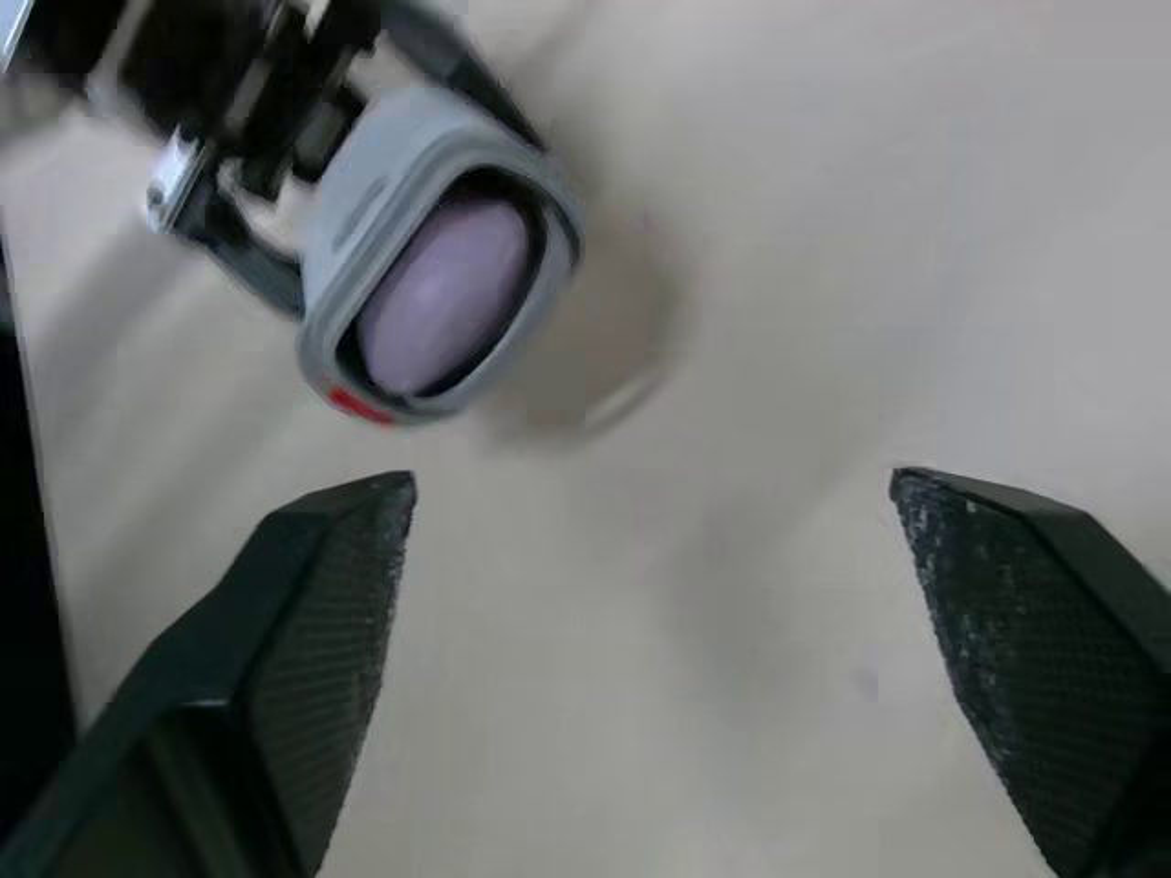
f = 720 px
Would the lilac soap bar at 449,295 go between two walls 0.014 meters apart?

no

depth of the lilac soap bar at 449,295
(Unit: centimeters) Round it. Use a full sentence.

The lilac soap bar at 449,295 sits 15 centimeters from the camera.

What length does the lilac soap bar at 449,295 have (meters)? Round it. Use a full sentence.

Measured along its longest side, the lilac soap bar at 449,295 is about 0.05 meters.

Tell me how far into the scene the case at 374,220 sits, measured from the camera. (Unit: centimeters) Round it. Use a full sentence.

The z-distance from the camera to the case at 374,220 is 14 centimeters.

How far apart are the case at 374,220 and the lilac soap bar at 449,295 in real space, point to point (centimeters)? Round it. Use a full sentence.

The distance separating the case at 374,220 and the lilac soap bar at 449,295 is roughly 2 centimeters.

